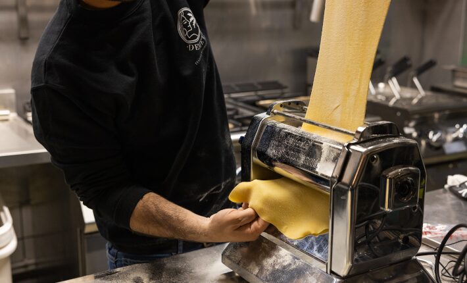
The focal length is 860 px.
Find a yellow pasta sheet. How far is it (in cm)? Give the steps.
Pixel: (287, 206)
Opposite edges: (235, 187), (327, 220)
Apparent span = sqrt((327 - 235)^2 + (220 - 187)^2) = 98 px
True span: about 21.0 cm
Depth = focal length * true span / apparent span = 860 * 21.0 / 98 = 184.3 cm
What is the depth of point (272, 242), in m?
1.944
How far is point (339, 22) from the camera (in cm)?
180.1
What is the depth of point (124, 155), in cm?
225.7
